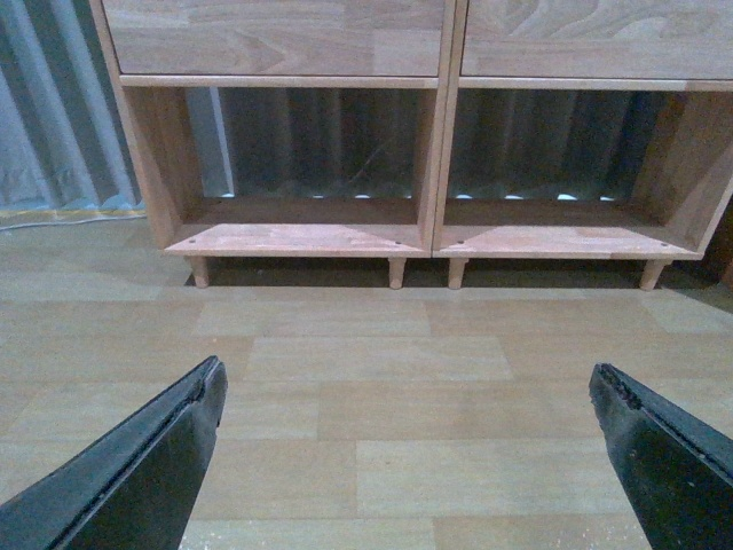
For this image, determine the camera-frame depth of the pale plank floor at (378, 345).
Approx. 922 mm.
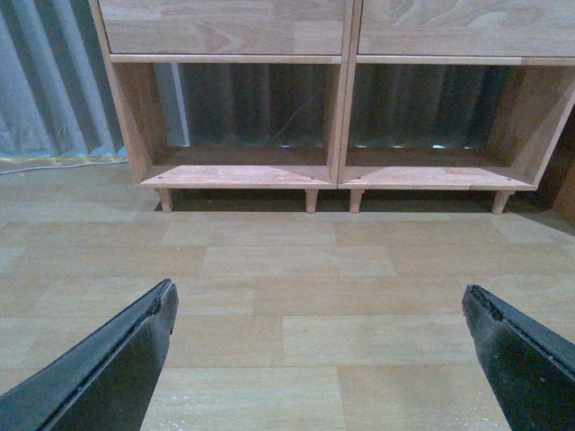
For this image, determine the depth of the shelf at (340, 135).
Approx. 970 mm.
